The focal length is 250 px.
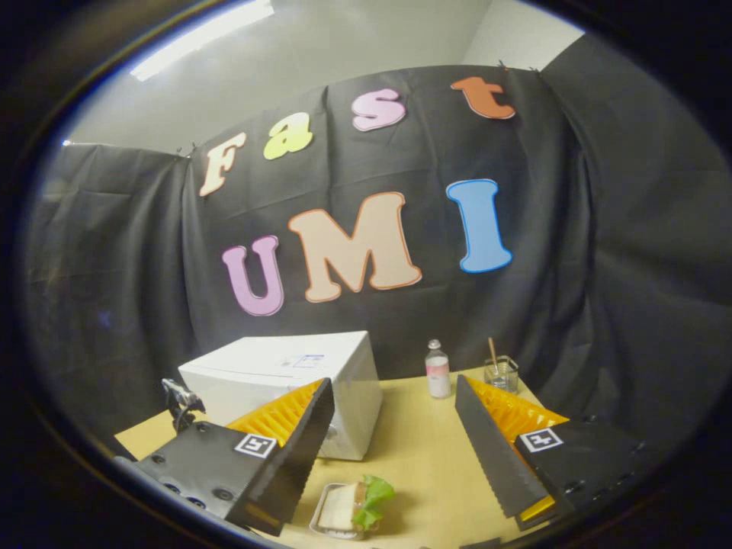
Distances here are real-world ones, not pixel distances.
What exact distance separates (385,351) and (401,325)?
113 mm

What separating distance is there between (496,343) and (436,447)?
0.405 m

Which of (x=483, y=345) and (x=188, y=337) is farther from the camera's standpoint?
(x=188, y=337)

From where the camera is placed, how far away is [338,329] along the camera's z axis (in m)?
0.734

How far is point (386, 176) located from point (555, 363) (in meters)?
0.921

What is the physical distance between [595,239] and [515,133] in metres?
0.470

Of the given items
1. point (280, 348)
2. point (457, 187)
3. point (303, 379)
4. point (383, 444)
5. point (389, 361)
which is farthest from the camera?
point (389, 361)

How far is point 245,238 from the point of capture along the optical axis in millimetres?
807

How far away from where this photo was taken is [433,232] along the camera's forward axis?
25.57 inches

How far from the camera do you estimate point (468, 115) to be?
598 mm

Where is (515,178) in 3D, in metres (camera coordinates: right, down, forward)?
(0.438, -0.335, 0.575)

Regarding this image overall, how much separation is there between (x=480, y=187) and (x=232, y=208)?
34.82 inches

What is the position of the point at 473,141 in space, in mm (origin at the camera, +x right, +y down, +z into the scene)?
(322, -477, 600)

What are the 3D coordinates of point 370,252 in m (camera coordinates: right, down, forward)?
(0.011, -0.073, 0.691)

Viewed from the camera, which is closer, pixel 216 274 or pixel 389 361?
pixel 389 361

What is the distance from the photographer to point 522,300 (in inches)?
23.46

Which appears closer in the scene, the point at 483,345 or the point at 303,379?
the point at 303,379

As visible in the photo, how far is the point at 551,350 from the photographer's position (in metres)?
0.614

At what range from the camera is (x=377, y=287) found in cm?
69.2

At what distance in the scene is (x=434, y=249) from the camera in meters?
0.653

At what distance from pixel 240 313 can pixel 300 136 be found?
78.1 centimetres

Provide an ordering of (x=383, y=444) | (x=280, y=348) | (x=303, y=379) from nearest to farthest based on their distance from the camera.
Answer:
(x=303, y=379) < (x=383, y=444) < (x=280, y=348)

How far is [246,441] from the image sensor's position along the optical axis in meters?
0.065
